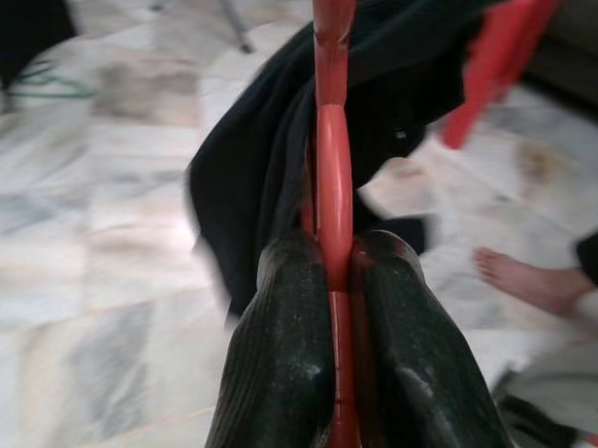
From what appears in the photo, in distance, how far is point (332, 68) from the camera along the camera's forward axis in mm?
101

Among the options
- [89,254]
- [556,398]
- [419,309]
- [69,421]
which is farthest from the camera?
[89,254]

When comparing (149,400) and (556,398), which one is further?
(149,400)

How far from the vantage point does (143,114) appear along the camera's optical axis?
100.0cm

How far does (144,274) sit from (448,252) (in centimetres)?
67.2

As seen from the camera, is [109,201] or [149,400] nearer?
[149,400]

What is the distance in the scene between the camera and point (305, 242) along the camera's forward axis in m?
0.08

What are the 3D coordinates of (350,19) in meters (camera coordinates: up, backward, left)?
(0.048, -0.091, -0.012)

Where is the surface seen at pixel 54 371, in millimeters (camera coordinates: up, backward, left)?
(-264, -700, 436)

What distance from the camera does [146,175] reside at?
2.993ft

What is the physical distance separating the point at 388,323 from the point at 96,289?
0.85 m

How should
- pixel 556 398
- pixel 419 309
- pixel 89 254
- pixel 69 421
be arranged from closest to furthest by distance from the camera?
pixel 419 309 → pixel 556 398 → pixel 69 421 → pixel 89 254

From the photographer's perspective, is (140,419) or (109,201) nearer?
(140,419)

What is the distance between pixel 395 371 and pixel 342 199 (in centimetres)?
4.9

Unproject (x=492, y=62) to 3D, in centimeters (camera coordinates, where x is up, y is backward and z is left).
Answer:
(37.3, -88.4, -44.6)

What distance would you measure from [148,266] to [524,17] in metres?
0.97

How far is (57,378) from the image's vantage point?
69.5 centimetres

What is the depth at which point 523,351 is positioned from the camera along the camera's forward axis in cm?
82.5

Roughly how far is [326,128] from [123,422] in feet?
2.42

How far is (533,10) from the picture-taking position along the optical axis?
0.86 metres

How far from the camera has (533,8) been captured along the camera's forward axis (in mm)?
840

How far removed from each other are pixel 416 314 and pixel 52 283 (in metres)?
0.90

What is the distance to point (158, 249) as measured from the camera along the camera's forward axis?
2.735 ft
